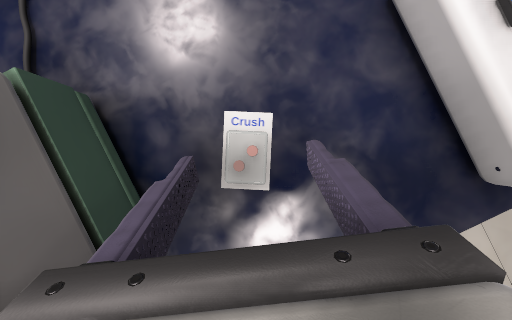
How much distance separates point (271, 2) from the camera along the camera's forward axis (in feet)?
0.837

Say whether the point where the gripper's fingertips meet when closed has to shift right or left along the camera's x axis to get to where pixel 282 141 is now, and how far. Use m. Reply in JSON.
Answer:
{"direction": "right", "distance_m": 0.031}

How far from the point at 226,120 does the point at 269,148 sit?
0.053m

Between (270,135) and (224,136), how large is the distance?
4.8cm

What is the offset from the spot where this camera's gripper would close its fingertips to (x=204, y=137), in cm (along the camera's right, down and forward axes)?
(-5.0, -2.5, 5.1)

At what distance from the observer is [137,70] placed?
261 millimetres

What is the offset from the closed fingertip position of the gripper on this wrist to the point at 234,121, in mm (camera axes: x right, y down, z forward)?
(-18, -41, 49)

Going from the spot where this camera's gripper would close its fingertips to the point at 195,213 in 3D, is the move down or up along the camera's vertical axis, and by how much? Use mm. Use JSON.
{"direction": "down", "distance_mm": 55}

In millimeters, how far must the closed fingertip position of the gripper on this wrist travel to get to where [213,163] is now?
66

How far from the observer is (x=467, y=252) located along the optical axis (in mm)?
65

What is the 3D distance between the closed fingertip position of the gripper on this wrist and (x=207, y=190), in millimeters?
77

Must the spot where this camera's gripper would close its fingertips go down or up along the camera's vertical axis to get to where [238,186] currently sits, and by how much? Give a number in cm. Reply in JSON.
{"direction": "down", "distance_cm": 2.6}

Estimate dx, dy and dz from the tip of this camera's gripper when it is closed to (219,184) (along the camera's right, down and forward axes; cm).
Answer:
(-3.4, 2.4, 5.2)

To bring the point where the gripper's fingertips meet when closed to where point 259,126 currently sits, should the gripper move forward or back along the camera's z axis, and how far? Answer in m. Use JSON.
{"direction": "forward", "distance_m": 0.049}

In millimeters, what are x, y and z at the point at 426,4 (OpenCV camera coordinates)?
(140, -127, 204)

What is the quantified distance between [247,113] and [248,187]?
7.7cm

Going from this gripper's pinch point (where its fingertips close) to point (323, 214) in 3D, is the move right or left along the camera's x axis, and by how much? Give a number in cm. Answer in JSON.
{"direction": "right", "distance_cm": 7.4}

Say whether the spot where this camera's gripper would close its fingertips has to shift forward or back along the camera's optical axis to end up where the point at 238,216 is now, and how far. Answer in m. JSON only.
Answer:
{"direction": "forward", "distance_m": 0.052}

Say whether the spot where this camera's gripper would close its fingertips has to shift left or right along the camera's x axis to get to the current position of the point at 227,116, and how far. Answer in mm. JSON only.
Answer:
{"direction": "left", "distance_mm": 26}

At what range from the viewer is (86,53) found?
0.859 feet
